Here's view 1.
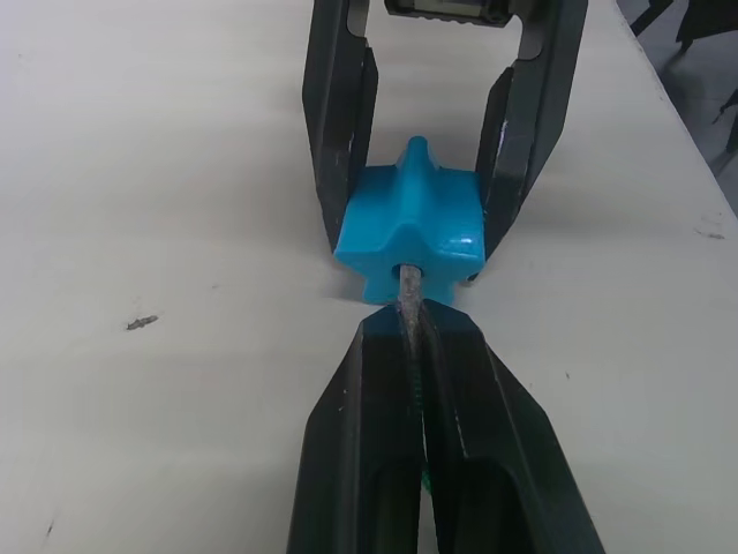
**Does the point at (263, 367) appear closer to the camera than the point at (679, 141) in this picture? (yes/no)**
yes

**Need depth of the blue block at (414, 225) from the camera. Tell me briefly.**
9.9 cm or so.

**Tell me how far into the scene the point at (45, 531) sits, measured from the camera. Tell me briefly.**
9.3 cm or so.

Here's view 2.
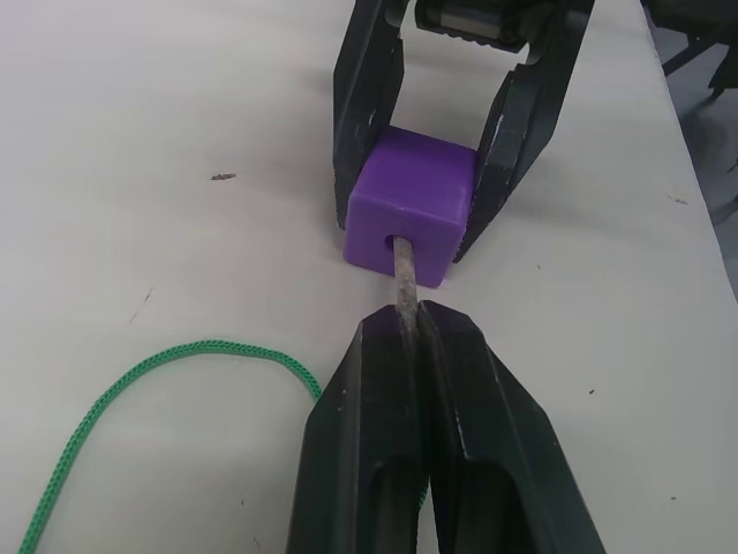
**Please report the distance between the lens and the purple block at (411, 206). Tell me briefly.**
Close to 12.3 cm.

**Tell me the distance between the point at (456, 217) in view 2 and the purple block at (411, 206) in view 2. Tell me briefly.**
My estimate is 1.2 cm.

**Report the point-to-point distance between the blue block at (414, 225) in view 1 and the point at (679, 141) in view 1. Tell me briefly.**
Roughly 12.7 cm in a straight line.

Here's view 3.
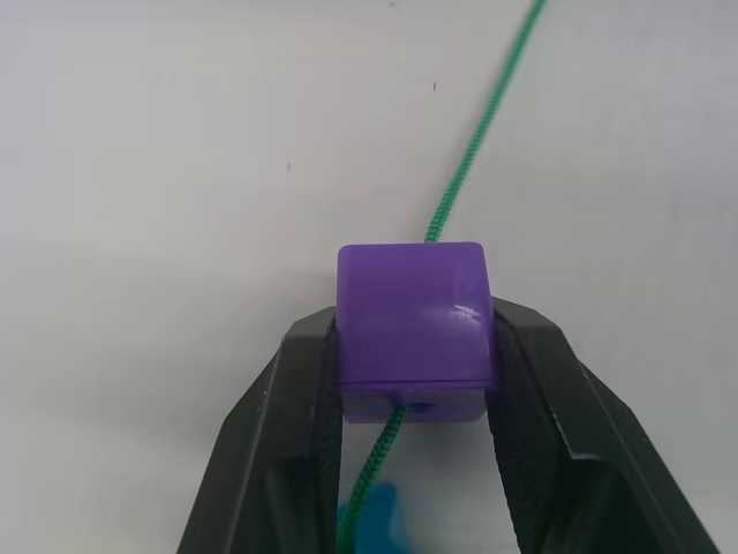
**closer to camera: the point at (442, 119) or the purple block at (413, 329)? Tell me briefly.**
The purple block at (413, 329), I think.

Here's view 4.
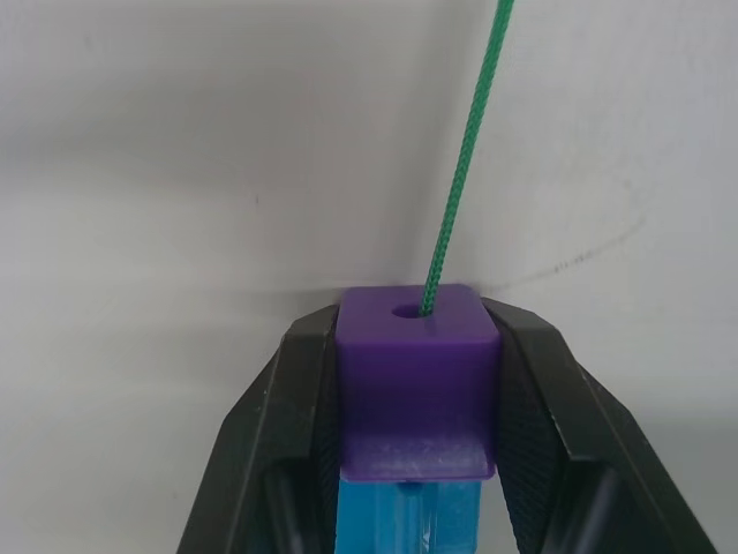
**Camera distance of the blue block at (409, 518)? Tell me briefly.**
Its depth is about 9.1 cm.

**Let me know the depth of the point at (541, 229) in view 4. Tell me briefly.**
It's about 9.4 cm away.

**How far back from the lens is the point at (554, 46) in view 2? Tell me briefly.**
I'd estimate 11.7 cm.

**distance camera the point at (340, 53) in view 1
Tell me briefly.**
Around 10.6 cm.

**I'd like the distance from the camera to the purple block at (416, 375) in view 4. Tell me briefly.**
Depth: 7.7 cm.

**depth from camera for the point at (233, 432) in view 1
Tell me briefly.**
The depth is 10.2 cm.

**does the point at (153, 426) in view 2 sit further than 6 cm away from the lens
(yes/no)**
yes

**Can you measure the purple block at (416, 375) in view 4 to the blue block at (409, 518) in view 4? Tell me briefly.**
I'd say 3.5 cm.

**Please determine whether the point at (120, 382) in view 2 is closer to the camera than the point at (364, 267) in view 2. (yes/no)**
yes

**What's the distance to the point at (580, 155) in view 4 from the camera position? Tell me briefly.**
That's 8.9 cm.

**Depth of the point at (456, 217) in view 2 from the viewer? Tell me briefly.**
That's 12.3 cm.

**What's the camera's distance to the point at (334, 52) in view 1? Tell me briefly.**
The depth is 10.6 cm.

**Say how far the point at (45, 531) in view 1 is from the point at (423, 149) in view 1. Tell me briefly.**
11.8 cm

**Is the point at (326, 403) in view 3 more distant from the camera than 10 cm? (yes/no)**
no

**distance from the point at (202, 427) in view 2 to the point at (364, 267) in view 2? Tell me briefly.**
I get 6.4 cm.

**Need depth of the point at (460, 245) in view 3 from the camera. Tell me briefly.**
9.0 cm.

